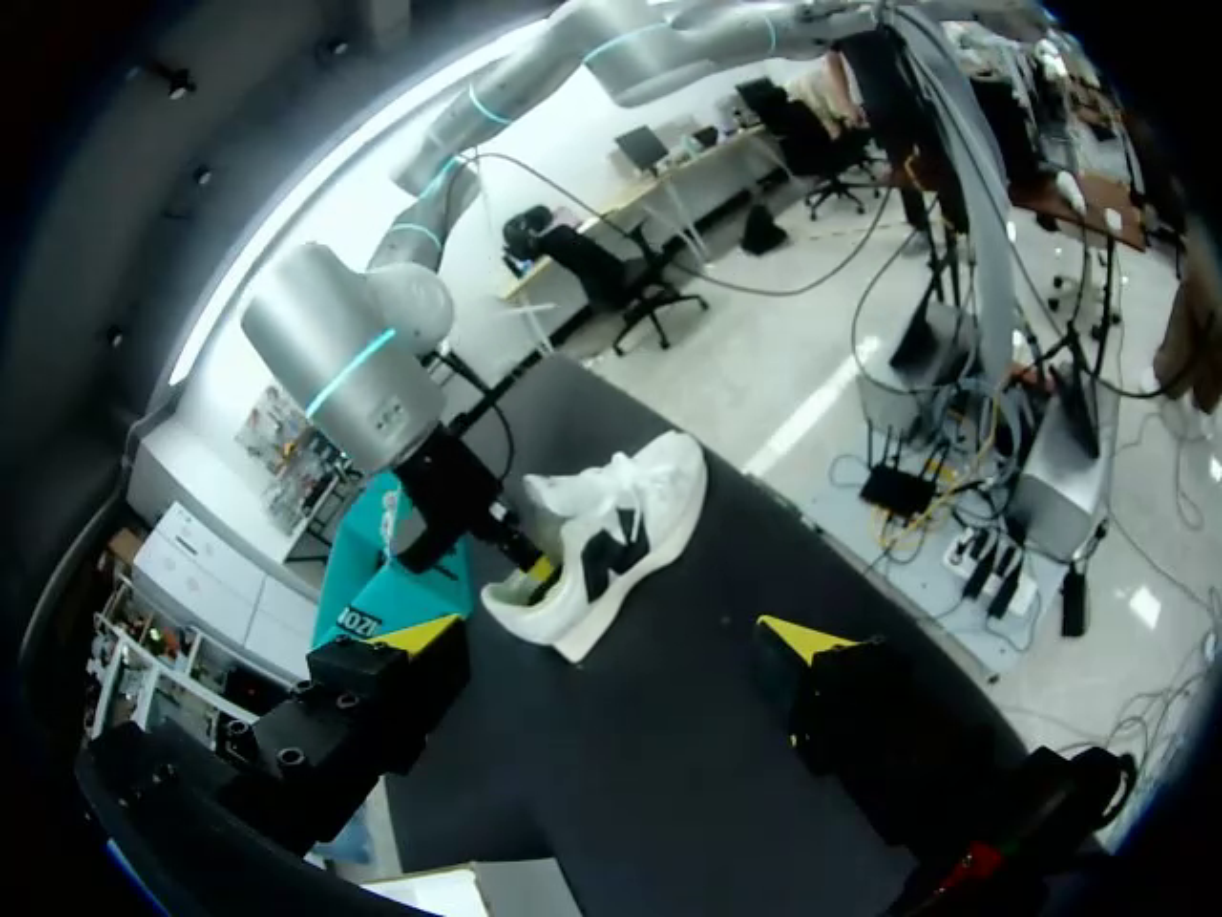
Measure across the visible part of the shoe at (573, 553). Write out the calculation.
Physical span ≈ 28.3 cm
Edges: (504, 627), (685, 435)
Span in the image = √((685 - 504)² + (627 - 435)²) = 264 px
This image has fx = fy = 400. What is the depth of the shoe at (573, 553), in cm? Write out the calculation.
Depth = focal length · physical span / span in the image = 400 · 28.3 / 264 = 42.9 cm
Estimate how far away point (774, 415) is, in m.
1.501
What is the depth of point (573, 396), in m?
0.806
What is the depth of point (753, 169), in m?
3.115
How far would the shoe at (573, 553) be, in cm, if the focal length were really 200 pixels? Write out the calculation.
Depth = focal length · physical span / span in the image = 200 · 28.3 / 264 = 21.4 cm
